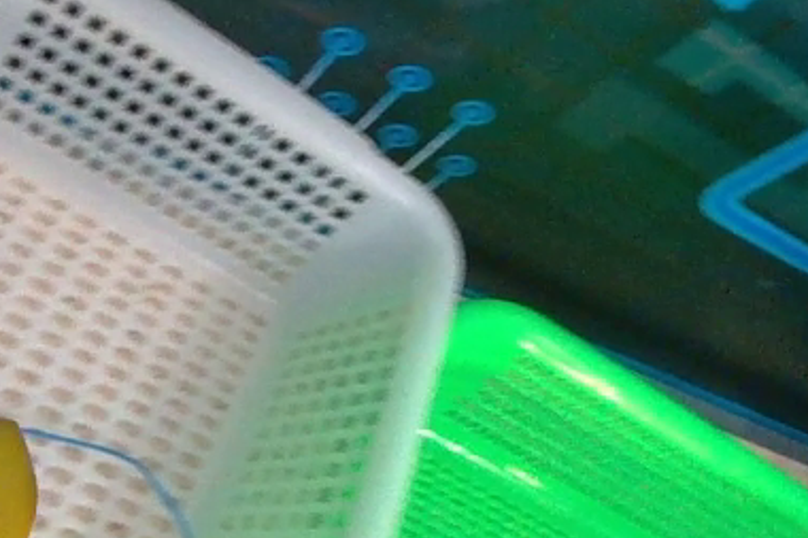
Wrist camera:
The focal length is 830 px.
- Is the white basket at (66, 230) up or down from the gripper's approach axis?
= down
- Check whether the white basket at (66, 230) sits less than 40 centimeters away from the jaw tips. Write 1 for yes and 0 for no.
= 1
